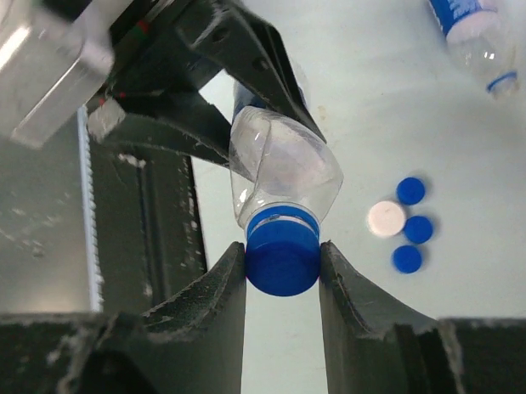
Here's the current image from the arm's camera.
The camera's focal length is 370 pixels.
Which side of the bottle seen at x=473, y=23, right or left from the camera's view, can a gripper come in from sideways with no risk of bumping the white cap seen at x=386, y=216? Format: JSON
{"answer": "right"}
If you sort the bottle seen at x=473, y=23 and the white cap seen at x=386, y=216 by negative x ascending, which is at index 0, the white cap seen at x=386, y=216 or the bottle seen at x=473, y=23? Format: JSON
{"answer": "the bottle"}
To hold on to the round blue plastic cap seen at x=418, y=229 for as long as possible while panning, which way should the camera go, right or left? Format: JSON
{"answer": "right"}
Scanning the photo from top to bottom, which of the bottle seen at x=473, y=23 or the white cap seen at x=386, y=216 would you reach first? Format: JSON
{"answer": "the bottle"}
